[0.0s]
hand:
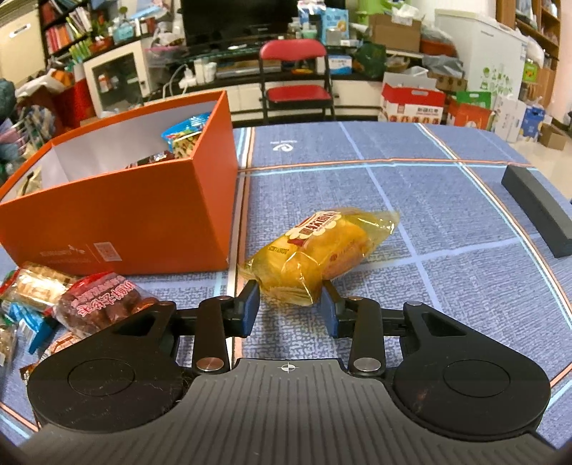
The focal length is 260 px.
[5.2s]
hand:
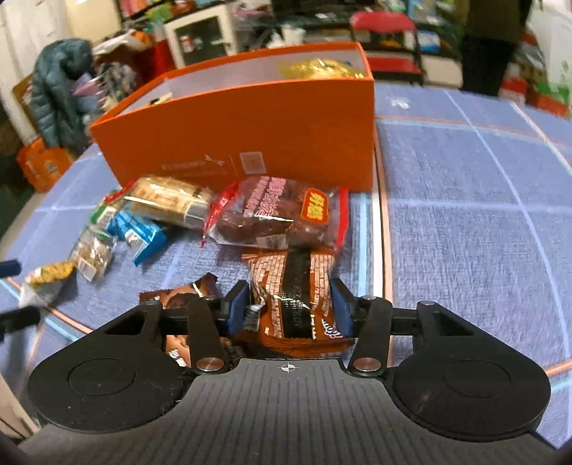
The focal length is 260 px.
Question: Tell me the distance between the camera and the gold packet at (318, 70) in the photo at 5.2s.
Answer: That's 196 mm.

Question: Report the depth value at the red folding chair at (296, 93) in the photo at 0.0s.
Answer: Estimated at 1075 mm.

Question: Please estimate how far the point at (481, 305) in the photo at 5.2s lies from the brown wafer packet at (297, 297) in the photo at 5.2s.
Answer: It's about 129 mm.

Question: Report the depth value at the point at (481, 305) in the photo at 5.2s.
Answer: Its depth is about 141 mm.

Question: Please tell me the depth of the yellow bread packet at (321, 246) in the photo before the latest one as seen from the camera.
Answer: 142 mm or so.

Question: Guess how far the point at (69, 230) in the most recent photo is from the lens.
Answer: Looks like 273 mm.

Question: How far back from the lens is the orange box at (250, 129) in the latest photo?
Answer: Maybe 197 mm.

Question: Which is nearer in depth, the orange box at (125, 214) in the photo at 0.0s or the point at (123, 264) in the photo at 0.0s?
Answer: It looks like the orange box at (125, 214) in the photo at 0.0s is nearer.

